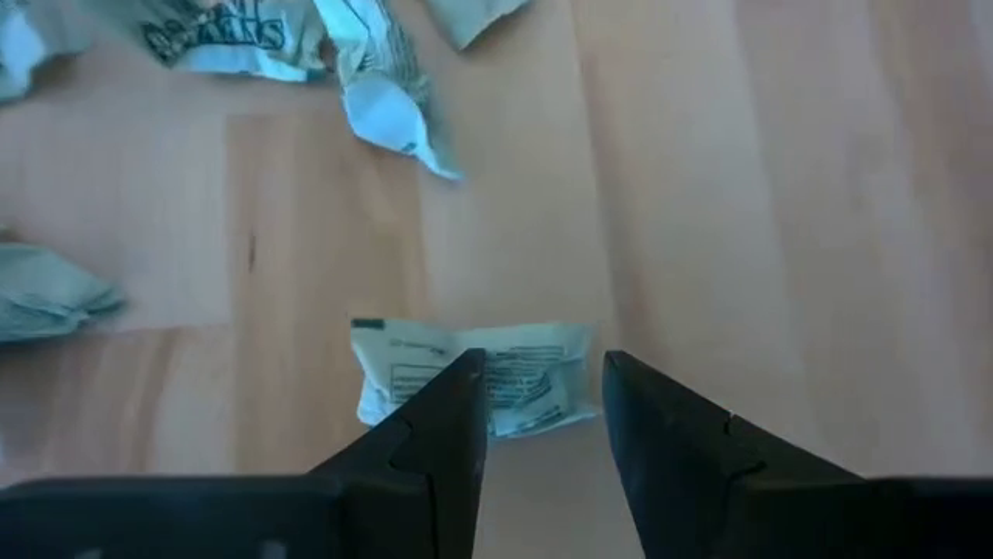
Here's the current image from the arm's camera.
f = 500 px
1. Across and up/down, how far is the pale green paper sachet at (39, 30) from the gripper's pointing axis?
107 mm to the left, then 70 mm up
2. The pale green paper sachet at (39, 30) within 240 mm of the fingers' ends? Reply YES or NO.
YES
